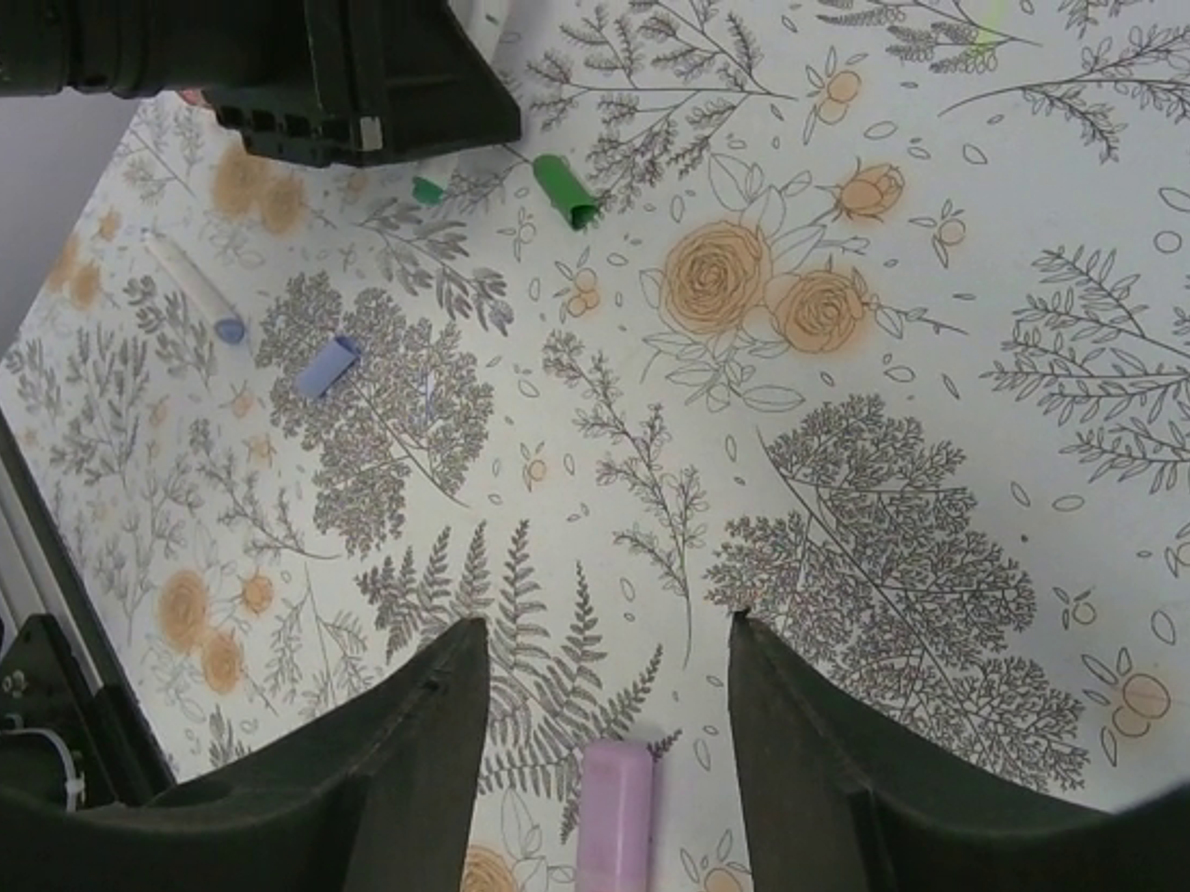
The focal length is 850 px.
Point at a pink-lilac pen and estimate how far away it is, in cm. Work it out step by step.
Position in the image: (612, 886)
Opposite edges: (575, 887), (647, 891)
Size in the image = sqrt((647 - 575)**2 + (891 - 887)**2) = 72 px
Physical size ~ 2.3 cm
Distance from the camera = focal length * physical size / size in the image = 850 * 2.3 / 72 = 27.2 cm
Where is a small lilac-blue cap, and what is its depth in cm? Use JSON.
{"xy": [329, 363], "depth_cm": 36.6}
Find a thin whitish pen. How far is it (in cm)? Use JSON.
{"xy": [195, 292], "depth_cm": 41.6}
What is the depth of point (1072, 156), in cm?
23.5
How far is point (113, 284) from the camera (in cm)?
47.7
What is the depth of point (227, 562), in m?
0.40
